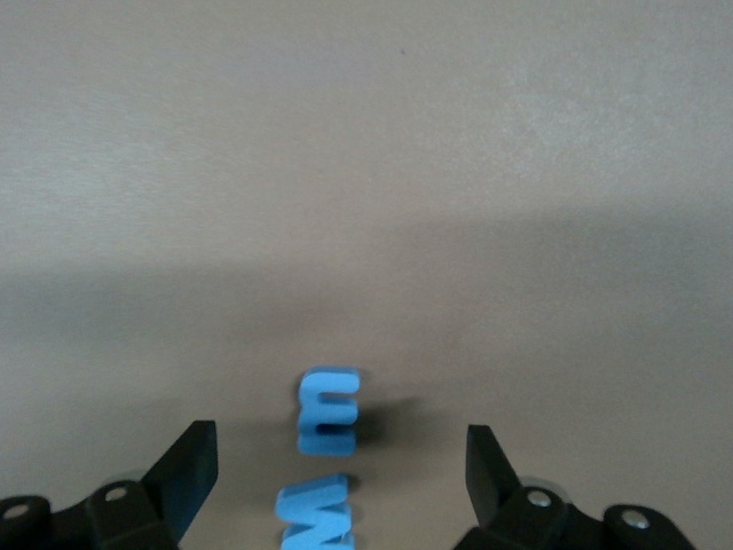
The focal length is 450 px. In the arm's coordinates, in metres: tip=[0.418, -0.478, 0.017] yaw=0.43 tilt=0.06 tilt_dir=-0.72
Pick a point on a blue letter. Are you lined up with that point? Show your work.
Blue letter: pixel (326, 418)
Going straight down, the gripper lands at: (343, 425)
Gap right in the image ≈ -0.007 m
Gap up in the image ≈ 0.003 m
Image right, in the arm's axes = (cos(yaw), sin(yaw)) = (cos(0.43), sin(0.43)) = (0.909, 0.417)
Image up, in the arm's axes = (-sin(yaw), cos(yaw)) = (-0.417, 0.909)
Move = gap right × image right + gap up × image up = -0.007 × (0.909, 0.417) + 0.003 × (-0.417, 0.909) = (-0.008, 0.000) m
Goal = tip + move = (0.418, -0.478) + (-0.008, 0.000) = (0.410, -0.478) m
Distance to move = √((-0.008)² + 0.000²) = 0.008 m
Lined up (within 0.02 m)? 0.008 < 0.02, so yes
